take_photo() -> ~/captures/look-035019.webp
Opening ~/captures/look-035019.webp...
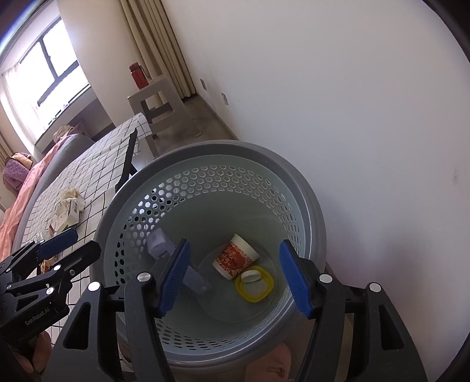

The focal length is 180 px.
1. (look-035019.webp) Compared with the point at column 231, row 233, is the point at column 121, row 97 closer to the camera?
no
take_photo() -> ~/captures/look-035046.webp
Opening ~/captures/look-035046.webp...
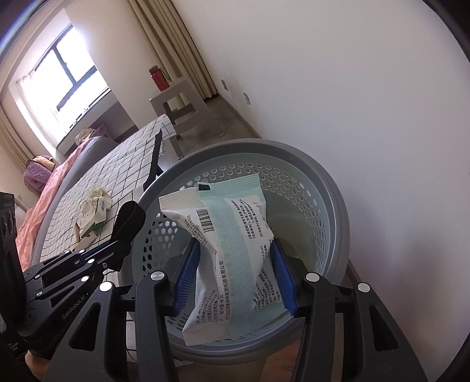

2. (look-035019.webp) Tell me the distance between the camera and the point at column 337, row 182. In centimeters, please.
28.8 cm
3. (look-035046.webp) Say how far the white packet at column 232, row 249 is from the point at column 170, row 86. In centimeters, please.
115.3 cm
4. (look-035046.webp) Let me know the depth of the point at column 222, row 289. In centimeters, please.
9.1 cm
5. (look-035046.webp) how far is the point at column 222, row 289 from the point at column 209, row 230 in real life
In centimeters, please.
3.5 cm
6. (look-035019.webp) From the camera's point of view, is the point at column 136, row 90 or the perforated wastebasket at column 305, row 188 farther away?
the point at column 136, row 90
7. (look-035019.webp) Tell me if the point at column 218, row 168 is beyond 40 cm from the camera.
no
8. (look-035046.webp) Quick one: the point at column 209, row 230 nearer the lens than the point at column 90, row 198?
yes
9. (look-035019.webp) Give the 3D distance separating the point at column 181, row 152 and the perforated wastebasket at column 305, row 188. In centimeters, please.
17.0 cm
